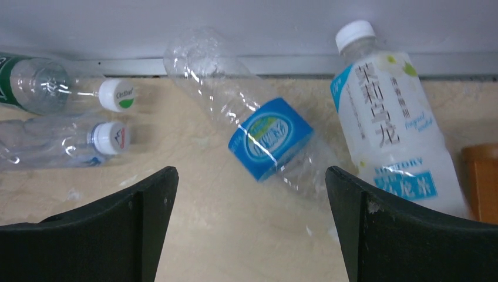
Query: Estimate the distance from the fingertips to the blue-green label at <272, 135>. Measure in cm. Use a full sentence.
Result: Distance from the claw tips to the blue-green label at <272, 135> is estimated at 4.4 cm.
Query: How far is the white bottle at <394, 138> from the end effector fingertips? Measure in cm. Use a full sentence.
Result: The white bottle at <394, 138> lies roughly 9.8 cm from the fingertips.
